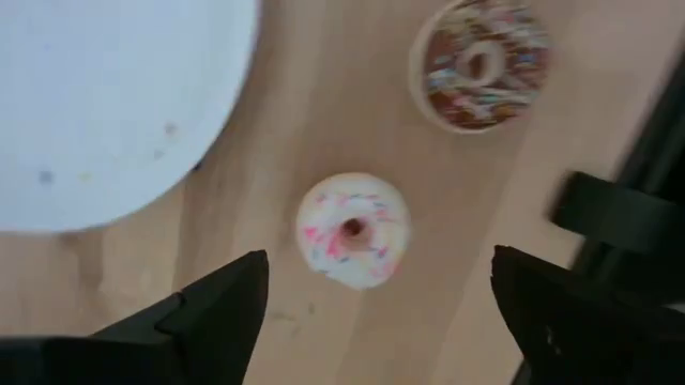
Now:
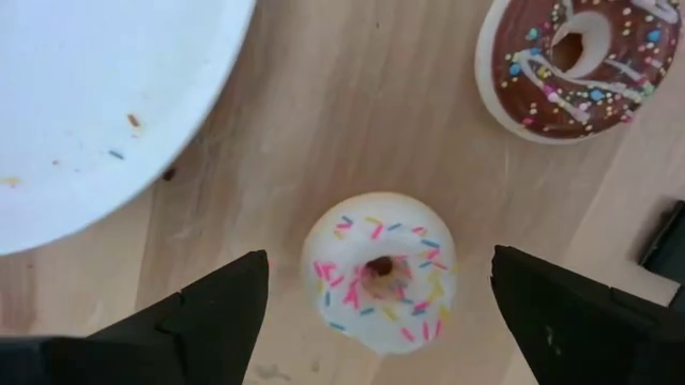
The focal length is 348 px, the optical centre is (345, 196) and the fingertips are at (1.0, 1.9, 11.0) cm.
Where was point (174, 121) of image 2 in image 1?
[199, 129]
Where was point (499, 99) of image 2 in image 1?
[428, 103]
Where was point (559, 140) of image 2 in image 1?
[475, 130]
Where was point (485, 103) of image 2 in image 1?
[417, 105]
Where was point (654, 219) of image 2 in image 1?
[559, 186]
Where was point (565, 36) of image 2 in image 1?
[473, 56]
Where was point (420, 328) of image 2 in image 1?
[382, 268]
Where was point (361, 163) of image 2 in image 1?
[334, 152]
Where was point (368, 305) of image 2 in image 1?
[344, 255]
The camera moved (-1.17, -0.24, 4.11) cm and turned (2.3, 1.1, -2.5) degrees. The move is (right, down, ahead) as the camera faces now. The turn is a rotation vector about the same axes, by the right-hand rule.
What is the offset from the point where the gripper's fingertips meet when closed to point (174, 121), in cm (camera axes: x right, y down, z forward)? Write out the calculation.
Match in image 1: (199, 129)
Lens distortion: small
With the camera's turn undone = (199, 129) rotated by (-2.3, -1.1, 2.5) degrees = (195, 136)
Parallax in x = 195 - 174 = 21 px
Pixels from centre = 195 - 345 = -150 px
Depth = (focal length * move right - pixels from centre * move ahead) / parallax = (348 * (-1.17) - (-150) * 4.11) / 21 = (-407.16 - (-616.5)) / 21 = 209.34 / 21 = 10.0 cm
Right of the camera = (x - centre x) * depth / focal length = (174 - 345) * 10.0 / 348 = -4.9 cm
Down from the camera = (y - centre y) * depth / focal length = (121 - 196) * 10.0 / 348 = -2.2 cm
From the fingertips = (right, down, depth) - fingertips = (-4.9, -2.2, 10.0) - (1.0, 1.9, 11.0) = (-5.9, -4.1, -1.0) cm
If I closed now, would that point be between the fingertips? no
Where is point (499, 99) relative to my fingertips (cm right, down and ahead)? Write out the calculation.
Match in image 1: (428, 103)
Lens distortion: small
With the camera's turn undone = (428, 103) rotated by (-2.3, -1.1, 2.5) degrees = (424, 122)
Parallax in x = 424 - 499 = -75 px
Pixels from centre = 424 - 345 = 79 px
Depth = (focal length * move right - pixels from centre * move ahead) / parallax = (348 * (-1.17) - 79 * 4.11) / (-75) = (-407.16 - 324.69) / (-75) = -731.85 / (-75) = 9.8 cm
Right of the camera = (x - centre x) * depth / focal length = (499 - 345) * 9.8 / 348 = 4.3 cm
Down from the camera = (y - centre y) * depth / focal length = (99 - 196) * 9.8 / 348 = -2.7 cm
From the fingertips = (right, down, depth) - fingertips = (4.3, -2.7, 9.8) - (1.0, 1.9, 11.0) = (3.3, -4.6, -1.2) cm
If I closed now, would that point be between the fingertips? no
